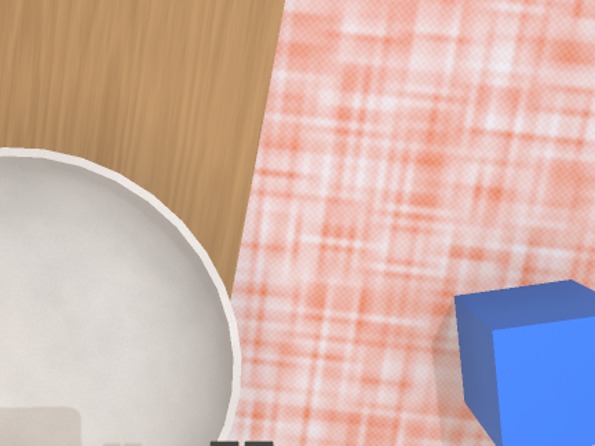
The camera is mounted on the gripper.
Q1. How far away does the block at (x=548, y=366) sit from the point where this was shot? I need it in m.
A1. Roughly 0.241 metres from the viewpoint.

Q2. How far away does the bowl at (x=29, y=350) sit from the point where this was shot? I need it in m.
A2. Roughly 0.274 metres from the viewpoint.

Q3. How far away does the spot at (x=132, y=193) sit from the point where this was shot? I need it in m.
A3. Roughly 0.235 metres from the viewpoint.

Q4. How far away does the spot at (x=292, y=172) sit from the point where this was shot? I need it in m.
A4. Roughly 0.274 metres from the viewpoint.

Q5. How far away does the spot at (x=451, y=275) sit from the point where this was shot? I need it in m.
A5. Roughly 0.284 metres from the viewpoint.

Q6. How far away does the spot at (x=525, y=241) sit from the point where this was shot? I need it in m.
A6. Roughly 0.283 metres from the viewpoint.

